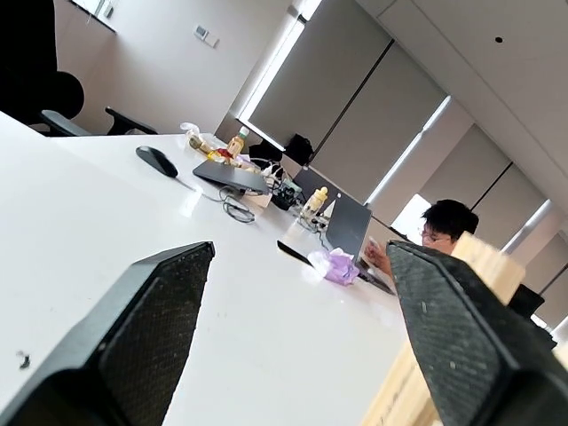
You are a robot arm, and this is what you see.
Which sits further from the lens, the spot at pixel (210, 180) or the spot at pixel (135, 378)?
A. the spot at pixel (135, 378)
B. the spot at pixel (210, 180)
B
Which sits further from the lens, the spot at pixel (27, 177) or the spot at pixel (224, 234)?
A. the spot at pixel (27, 177)
B. the spot at pixel (224, 234)
B
Which sits further from the lens, the spot at pixel (428, 264) or the spot at pixel (17, 260)?
A. the spot at pixel (17, 260)
B. the spot at pixel (428, 264)
A
What is the distance between the camera and the spot at pixel (339, 229)?
A. 111.2 centimetres
B. 12.6 centimetres
C. 53.7 centimetres
D. 26.0 centimetres
A
how far apart the spot at pixel (339, 229) and the spot at pixel (17, 260)
A. 98.3 centimetres
B. 20.8 centimetres
C. 9.5 centimetres
D. 45.2 centimetres
A
